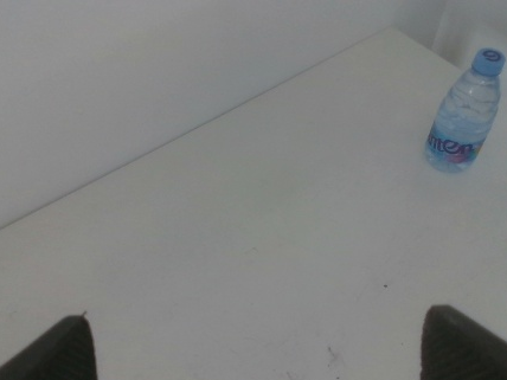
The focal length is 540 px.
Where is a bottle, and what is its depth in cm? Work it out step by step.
Position in the image: (467, 113)
Edge pixels: (443, 171), (492, 49)
Span in pixels = √((492 - 443)² + (171 - 49)²) = 131 px
True span ≈ 15.4 cm
Distance = focal length · true span / span in pixels = 540 · 15.4 / 131 = 63.5 cm
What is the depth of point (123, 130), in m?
0.675
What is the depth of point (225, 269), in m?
0.631
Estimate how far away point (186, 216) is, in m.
0.679
